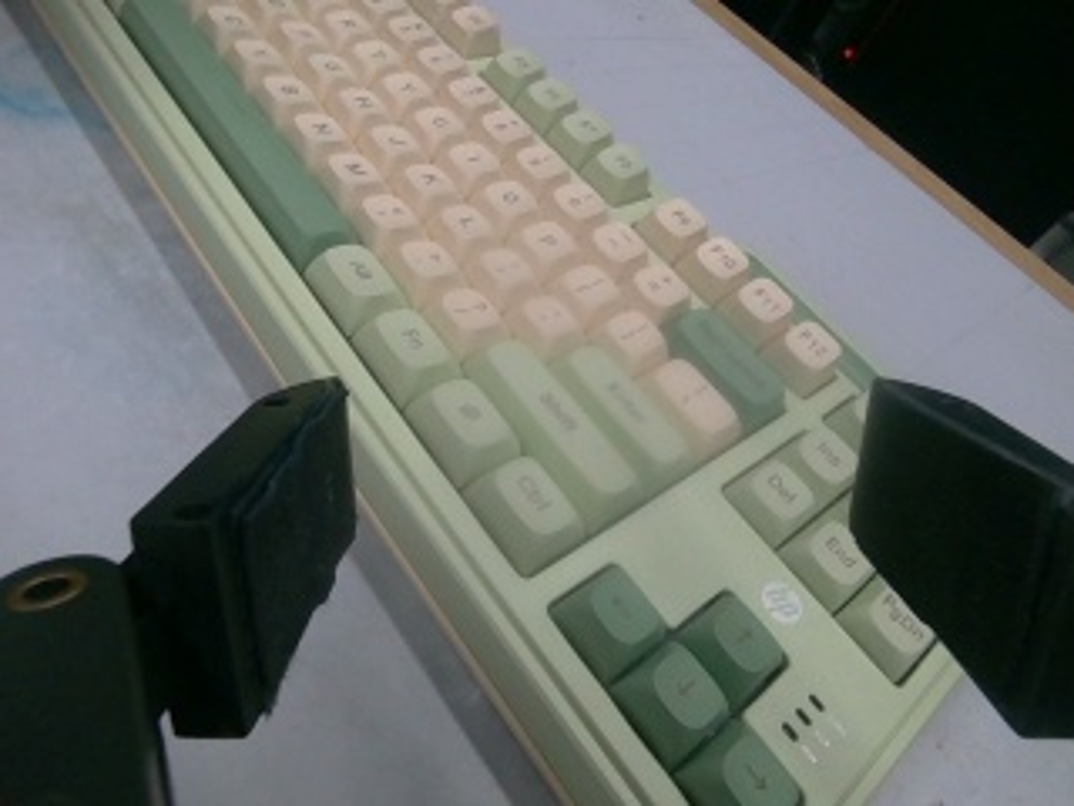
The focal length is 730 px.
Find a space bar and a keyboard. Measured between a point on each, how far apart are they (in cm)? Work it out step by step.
Space bar: at (297, 209), depth ≈ 18.4 cm
Keyboard: at (609, 391), depth ≈ 17.8 cm
Difference in the image plane ≈ 9.1 cm
Depth difference = 18.4 − 17.8 = 0.6 cm
Total distance = √(difference in the image plane² + depth difference²) = √(9.1² + 0.6²) = 9.1 cm
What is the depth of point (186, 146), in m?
0.195
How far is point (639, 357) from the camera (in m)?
0.190
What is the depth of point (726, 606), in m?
0.154
